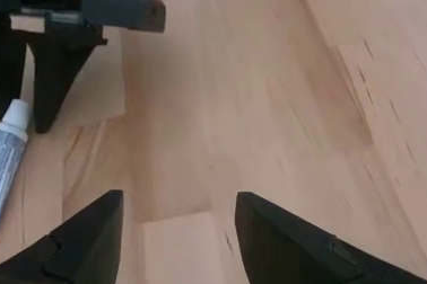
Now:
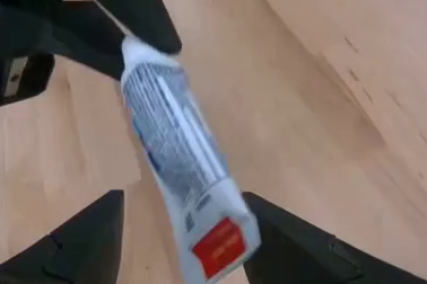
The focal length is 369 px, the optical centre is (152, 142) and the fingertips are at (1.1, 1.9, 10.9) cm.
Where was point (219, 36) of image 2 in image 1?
[241, 0]
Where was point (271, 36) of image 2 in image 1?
[293, 17]
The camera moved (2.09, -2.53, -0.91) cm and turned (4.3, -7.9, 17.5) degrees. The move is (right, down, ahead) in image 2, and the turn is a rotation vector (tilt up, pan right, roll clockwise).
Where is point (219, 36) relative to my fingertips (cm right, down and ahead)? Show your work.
In image 1: (241, 0)
Lens distortion: small
With the camera's turn undone = (241, 0) rotated by (-4.3, 7.9, -17.5) degrees = (249, -2)
Disparity in y = -2 - 36 = -38 px
Pixels from centre = -2 - 142 = -144 px
Depth = (focal length * move down - pixels from centre * move ahead) / disparity = (369 * (-2.53) - (-144) * (-0.91)) / (-38) = (-933.57 - 131.04) / (-38) = -1064.61 / (-38) = 28.0 cm
Right of the camera = (x - centre x) * depth / focal length = (219 - 152) * 28.0 / 369 = 5.1 cm
Down from the camera = (y - centre y) * depth / focal length = (36 - 142) * 28.0 / 369 = -8.0 cm
Offset = (right, down, depth) - fingertips = (5.1, -8.0, 28.0) - (1.1, 1.9, 10.9) = (4.0, -9.9, 17.1) cm
Between the fingers? no
